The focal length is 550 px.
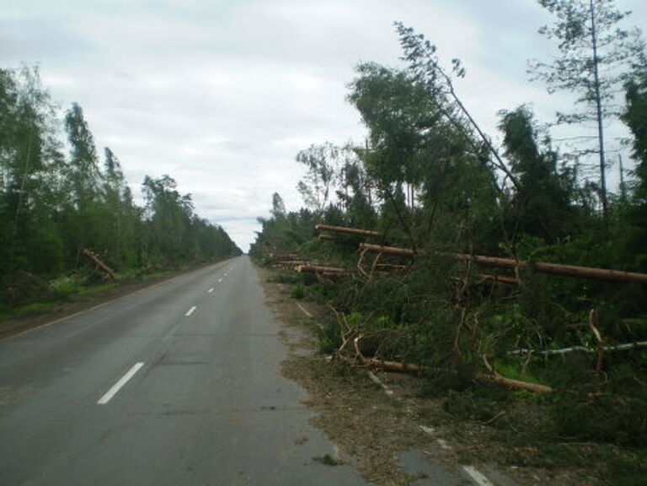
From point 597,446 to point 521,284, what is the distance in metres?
5.23

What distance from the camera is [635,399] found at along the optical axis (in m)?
5.94

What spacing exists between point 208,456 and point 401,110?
13922 mm

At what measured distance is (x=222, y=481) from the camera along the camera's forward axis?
4.96 metres

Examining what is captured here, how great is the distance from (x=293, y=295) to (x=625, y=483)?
2062cm

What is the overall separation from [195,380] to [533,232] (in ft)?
43.3

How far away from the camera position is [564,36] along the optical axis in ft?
58.1

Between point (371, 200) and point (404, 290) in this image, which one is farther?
point (371, 200)

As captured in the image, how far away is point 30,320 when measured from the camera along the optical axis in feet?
60.5

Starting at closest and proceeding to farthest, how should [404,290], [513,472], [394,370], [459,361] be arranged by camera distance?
[513,472] → [459,361] → [394,370] → [404,290]

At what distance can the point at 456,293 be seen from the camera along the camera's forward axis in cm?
928

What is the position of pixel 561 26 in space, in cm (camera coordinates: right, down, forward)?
(759, -689, 1767)

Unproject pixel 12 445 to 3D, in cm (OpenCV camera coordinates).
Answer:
(-333, 216, 593)

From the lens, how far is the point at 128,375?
31.0ft

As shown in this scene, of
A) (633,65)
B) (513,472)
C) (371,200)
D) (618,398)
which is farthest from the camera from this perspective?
(371,200)

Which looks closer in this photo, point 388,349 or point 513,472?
point 513,472

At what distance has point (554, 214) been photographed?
1800 cm

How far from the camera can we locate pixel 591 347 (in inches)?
367

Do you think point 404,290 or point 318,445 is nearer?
point 318,445

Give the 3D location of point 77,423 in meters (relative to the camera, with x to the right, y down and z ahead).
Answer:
(-3.00, 2.19, 6.75)

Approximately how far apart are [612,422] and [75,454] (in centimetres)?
563

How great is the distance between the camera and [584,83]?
1780 cm

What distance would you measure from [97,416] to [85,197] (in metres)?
34.2
